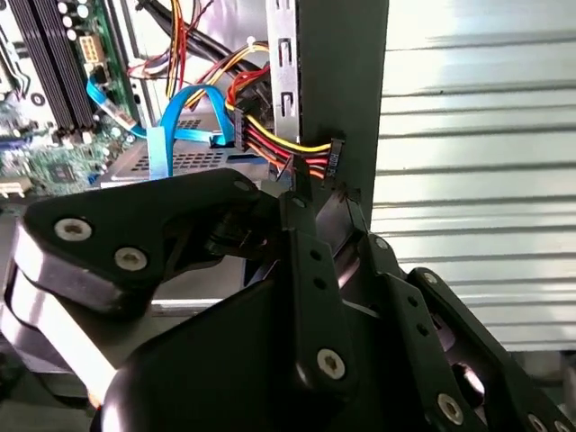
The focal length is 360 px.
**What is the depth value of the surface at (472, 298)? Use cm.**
46.8 centimetres.

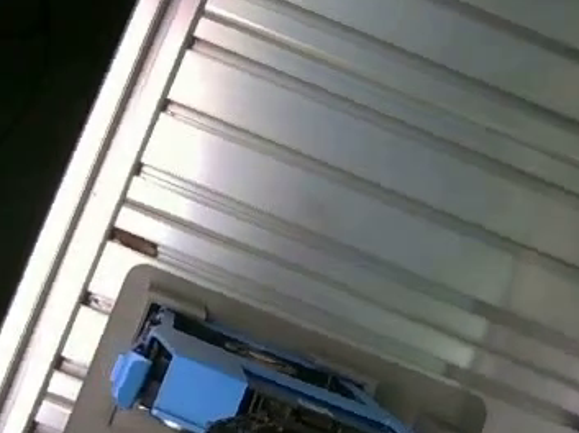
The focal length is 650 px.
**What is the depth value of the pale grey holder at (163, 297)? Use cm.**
33.5 centimetres.

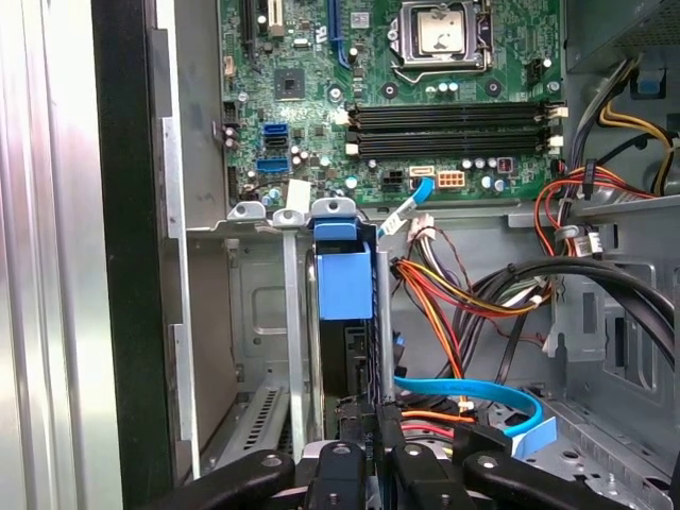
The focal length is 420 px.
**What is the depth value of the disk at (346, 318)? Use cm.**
17.1 centimetres.

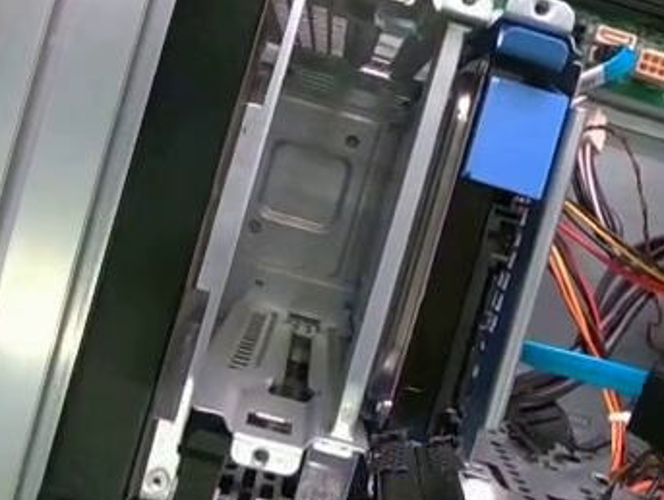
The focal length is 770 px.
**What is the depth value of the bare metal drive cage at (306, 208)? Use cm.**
34.5 centimetres.

